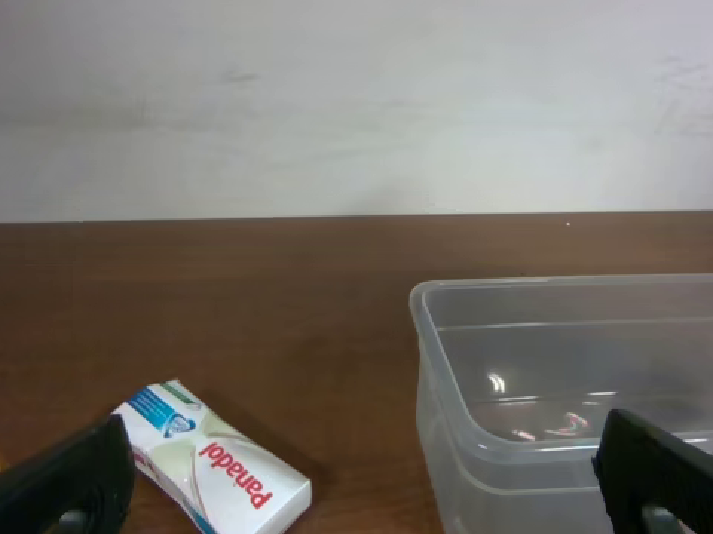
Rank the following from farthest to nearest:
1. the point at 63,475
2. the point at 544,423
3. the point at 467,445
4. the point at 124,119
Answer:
the point at 124,119
the point at 544,423
the point at 467,445
the point at 63,475

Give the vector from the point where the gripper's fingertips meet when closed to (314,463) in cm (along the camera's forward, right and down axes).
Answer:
(20.0, -2.8, 8.7)

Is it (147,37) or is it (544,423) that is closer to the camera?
(544,423)

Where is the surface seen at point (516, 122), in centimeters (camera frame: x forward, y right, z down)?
(60.1, 20.2, -18.3)

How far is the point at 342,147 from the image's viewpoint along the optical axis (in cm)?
58.7

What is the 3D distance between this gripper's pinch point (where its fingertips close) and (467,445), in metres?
0.125

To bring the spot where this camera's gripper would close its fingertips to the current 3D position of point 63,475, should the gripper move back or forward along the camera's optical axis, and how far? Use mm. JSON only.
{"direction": "back", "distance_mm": 20}

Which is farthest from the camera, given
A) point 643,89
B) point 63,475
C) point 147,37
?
point 643,89

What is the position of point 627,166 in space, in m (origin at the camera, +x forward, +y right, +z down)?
(0.652, 0.374, -0.138)

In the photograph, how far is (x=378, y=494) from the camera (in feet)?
0.909

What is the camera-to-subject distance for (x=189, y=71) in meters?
0.528

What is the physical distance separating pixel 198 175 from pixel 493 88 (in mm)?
371

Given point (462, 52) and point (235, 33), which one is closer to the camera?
point (235, 33)

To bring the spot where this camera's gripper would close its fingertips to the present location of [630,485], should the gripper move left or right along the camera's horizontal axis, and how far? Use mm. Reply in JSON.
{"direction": "right", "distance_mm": 47}

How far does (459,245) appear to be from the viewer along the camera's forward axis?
22.47 inches

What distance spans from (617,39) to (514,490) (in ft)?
1.886

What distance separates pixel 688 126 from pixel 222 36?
60.7 centimetres

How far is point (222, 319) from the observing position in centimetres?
42.3

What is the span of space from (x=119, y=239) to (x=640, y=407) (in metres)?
0.532

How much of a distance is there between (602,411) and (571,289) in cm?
10.6

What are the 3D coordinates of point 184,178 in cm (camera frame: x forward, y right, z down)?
(58.1, -20.4, -10.5)

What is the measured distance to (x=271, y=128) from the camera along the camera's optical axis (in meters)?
0.566

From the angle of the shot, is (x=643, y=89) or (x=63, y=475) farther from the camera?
(x=643, y=89)

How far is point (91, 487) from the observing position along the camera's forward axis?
3.25 inches

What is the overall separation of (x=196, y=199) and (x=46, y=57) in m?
0.206

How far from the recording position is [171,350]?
0.383 meters

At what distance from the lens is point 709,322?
1.071 feet
